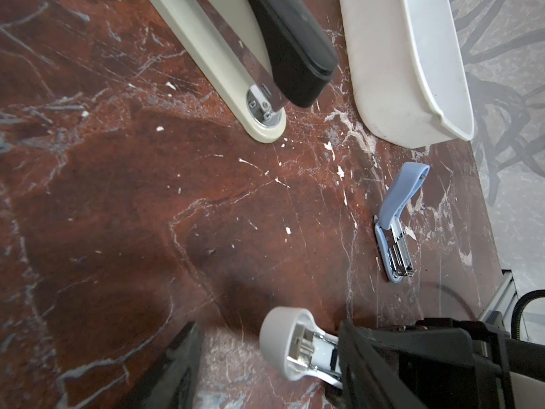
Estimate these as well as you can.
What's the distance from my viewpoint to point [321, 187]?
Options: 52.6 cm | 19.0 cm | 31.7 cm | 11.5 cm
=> 19.0 cm
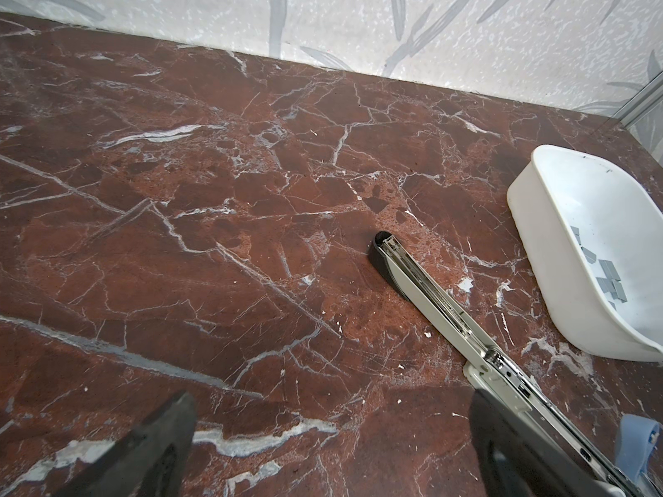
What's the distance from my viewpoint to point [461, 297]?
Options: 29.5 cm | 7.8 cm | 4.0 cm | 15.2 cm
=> 29.5 cm
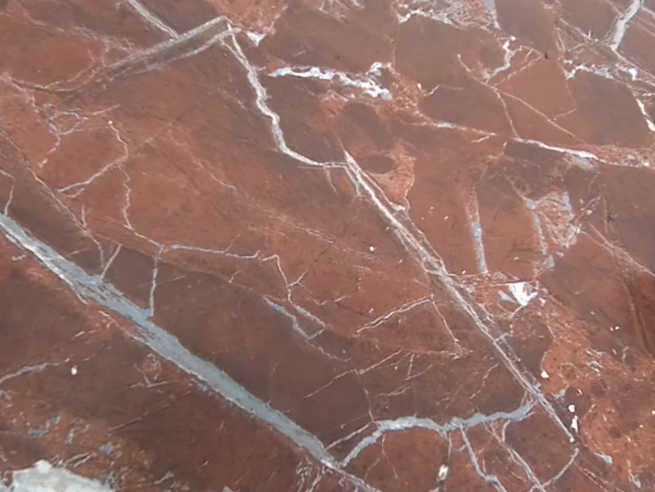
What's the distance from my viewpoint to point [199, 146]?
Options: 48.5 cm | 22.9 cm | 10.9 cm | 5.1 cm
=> 22.9 cm
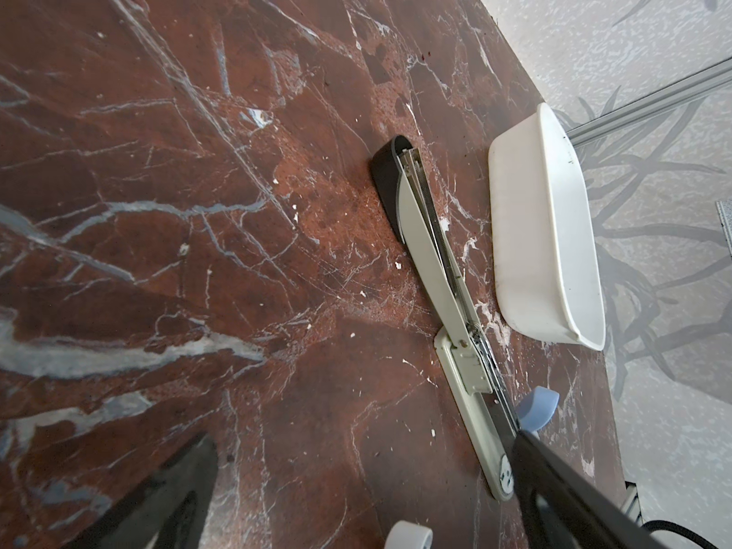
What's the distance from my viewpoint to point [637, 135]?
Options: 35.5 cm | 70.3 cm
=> 70.3 cm
